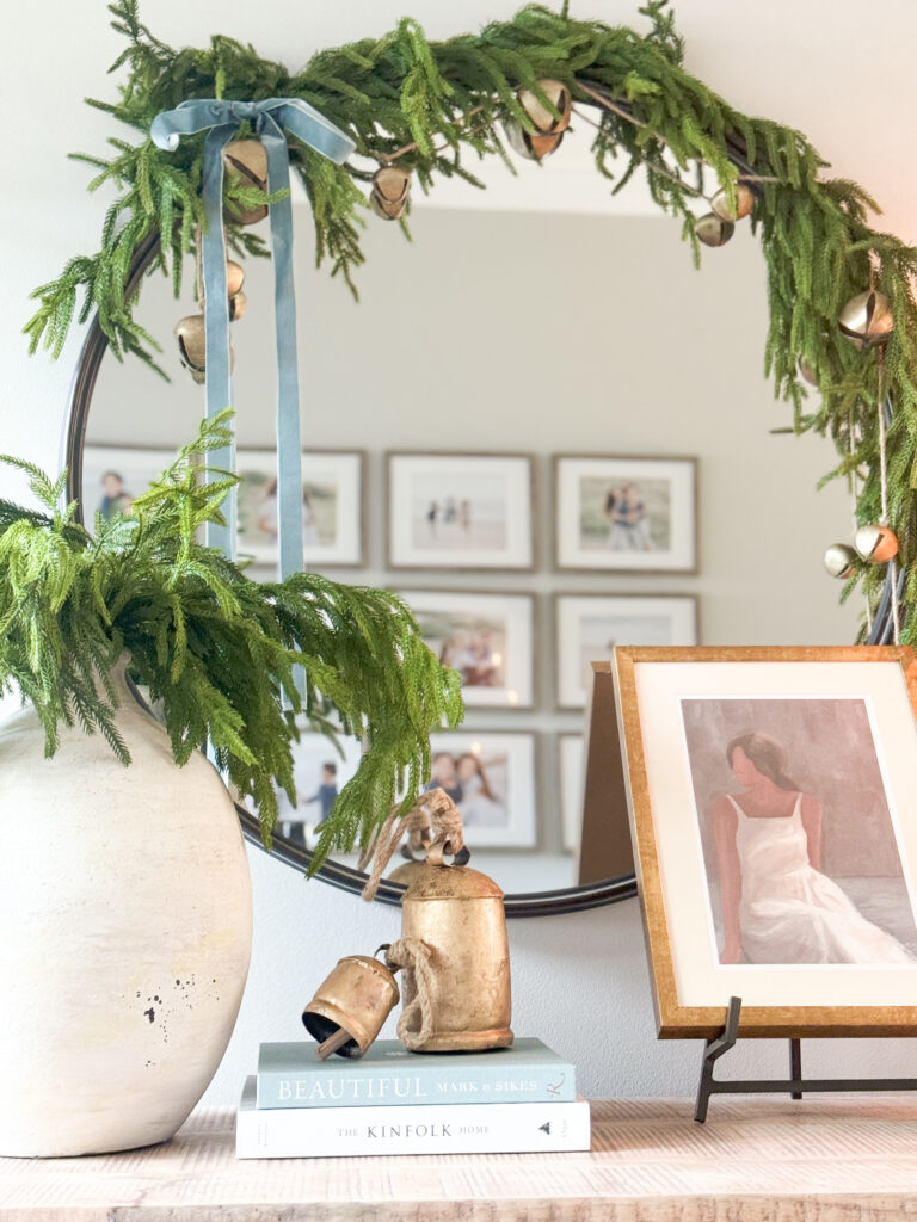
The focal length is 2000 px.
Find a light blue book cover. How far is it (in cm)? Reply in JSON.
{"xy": [413, 1075], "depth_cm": 150.4}
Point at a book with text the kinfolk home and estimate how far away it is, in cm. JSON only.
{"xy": [407, 1129], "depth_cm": 149.6}
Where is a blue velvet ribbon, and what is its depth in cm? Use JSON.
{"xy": [216, 296], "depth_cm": 182.6}
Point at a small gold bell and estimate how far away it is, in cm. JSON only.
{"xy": [351, 1006], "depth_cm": 157.3}
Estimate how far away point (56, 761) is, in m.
1.521
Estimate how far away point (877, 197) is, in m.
2.010
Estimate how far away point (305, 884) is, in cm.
184.2
